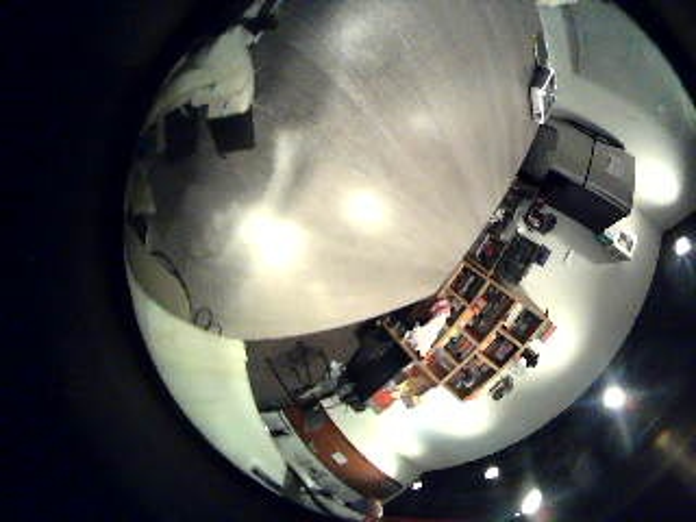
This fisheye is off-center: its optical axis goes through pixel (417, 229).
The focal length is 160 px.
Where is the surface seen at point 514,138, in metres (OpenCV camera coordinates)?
(0.270, -0.256, 0.376)

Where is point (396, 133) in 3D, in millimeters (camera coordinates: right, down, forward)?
(-22, -101, 156)

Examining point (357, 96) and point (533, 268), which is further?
point (533, 268)

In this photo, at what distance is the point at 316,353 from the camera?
142.5 centimetres

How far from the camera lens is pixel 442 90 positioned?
159mm

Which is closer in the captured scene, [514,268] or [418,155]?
[418,155]

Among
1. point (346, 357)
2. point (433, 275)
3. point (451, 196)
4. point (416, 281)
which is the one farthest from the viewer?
point (346, 357)

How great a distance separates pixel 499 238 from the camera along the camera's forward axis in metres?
1.990

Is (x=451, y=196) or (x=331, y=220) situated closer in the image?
(x=331, y=220)

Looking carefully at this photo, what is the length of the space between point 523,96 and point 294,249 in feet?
1.890

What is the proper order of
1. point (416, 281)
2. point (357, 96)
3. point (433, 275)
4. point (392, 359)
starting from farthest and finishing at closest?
point (392, 359), point (433, 275), point (416, 281), point (357, 96)

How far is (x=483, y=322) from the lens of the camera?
1736 mm

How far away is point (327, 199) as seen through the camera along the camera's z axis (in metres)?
0.141

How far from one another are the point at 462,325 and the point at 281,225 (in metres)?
2.069

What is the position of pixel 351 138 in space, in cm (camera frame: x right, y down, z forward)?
(-5.9, -8.2, 12.8)

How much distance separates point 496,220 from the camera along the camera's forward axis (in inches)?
77.84

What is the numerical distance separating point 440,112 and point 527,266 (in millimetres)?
1853

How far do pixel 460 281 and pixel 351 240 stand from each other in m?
2.036

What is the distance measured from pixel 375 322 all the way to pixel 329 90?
236.5 cm

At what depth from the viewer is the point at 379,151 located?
15.4cm

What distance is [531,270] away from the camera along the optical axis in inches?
68.89

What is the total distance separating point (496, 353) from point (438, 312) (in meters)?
0.957

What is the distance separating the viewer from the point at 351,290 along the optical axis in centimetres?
22.6
